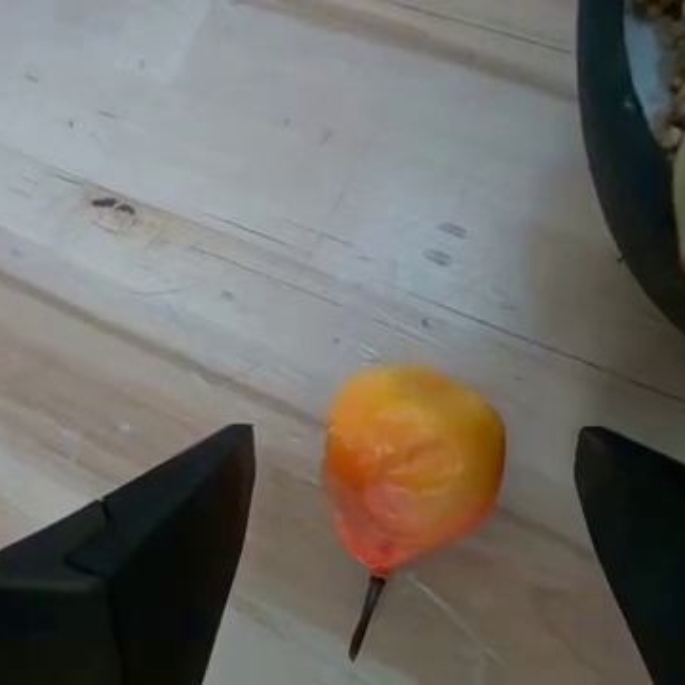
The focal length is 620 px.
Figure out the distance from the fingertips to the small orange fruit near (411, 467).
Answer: ~0.017 m
